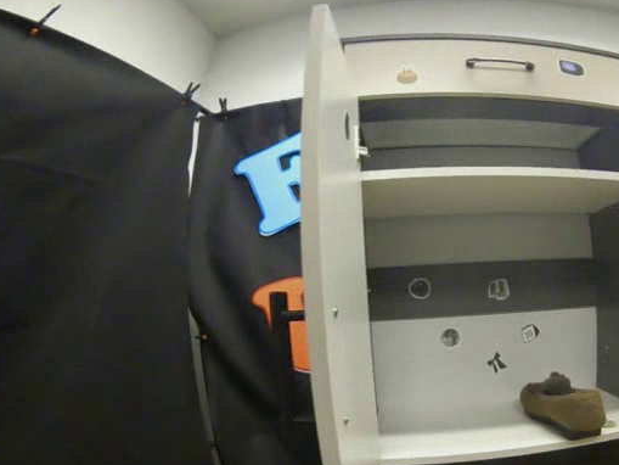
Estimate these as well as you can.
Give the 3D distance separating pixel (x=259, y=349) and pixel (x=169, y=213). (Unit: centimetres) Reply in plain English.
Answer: The distance is about 47.6 cm.
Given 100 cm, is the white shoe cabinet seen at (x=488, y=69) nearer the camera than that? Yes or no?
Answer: Yes
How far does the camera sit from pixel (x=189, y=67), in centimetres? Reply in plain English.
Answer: Somewhere near 146.0 cm.
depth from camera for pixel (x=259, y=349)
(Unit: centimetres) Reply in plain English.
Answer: 100.6 cm from the camera.
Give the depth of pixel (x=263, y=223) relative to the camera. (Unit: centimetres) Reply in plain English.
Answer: Roughly 108.9 cm.
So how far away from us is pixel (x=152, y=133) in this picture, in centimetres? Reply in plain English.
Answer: It's about 92.8 cm away.
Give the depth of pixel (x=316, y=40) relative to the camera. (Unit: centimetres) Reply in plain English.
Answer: 31.9 cm, roughly.
